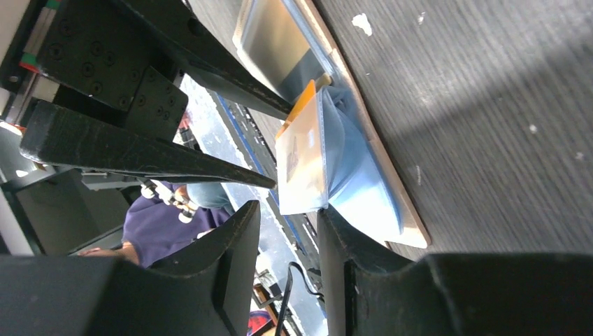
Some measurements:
Guess how far the spot at pixel 531,131 is from the lens.
7.9 cm
How much distance separates the camera from the spot at pixel 117,213?
367.7 cm
What is the depth value of the spot at pixel 481,20?
7.6 cm
